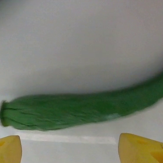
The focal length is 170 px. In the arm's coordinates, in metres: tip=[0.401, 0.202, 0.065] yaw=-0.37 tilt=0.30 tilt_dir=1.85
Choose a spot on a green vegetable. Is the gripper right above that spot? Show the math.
Green vegetable: pixel (72, 110)
Spot straight below the gripper: (76, 122)
Offset right in the picture ~ -0.003 m
Offset up in the picture ~ 0.008 m
Picture right, in the arm's axes = (cos(yaw), sin(yaw)) = (cos(-0.37), sin(-0.37)) = (0.932, -0.362)
Picture up, in the arm's axes = (-sin(yaw), cos(yaw)) = (0.362, 0.932)
Move = offset right * picture right + offset up * picture up = -0.003 * (0.932, -0.362) + 0.008 * (0.362, 0.932) = (0.000, 0.009) m
Target = tip + move = (0.401, 0.202) + (0.000, 0.009) = (0.401, 0.211) m
Distance to move = sqrt(0.000**2 + 0.009**2) = 0.009 m
Lined up (within 0.02 m)? 0.009 < 0.02, so yes
